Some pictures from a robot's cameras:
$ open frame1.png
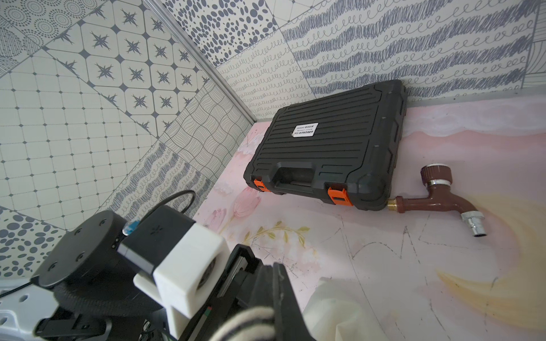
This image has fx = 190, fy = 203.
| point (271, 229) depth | 483 millimeters |
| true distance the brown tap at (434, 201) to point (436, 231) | 43 millimeters |
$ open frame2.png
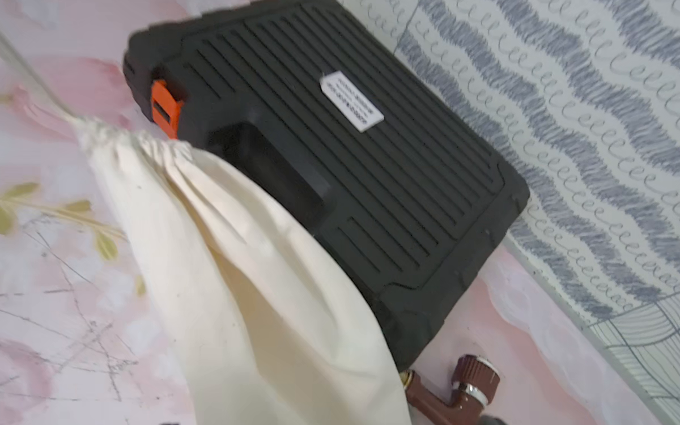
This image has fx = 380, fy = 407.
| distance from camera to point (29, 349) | 259 millimeters |
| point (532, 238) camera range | 496 millimeters |
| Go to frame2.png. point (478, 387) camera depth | 335 millimeters |
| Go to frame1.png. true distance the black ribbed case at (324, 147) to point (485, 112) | 283 millimeters |
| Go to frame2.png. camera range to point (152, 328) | 294 millimeters |
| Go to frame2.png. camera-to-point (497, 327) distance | 419 millimeters |
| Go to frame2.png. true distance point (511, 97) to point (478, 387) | 299 millimeters |
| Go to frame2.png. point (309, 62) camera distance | 413 millimeters |
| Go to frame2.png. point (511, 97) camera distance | 449 millimeters |
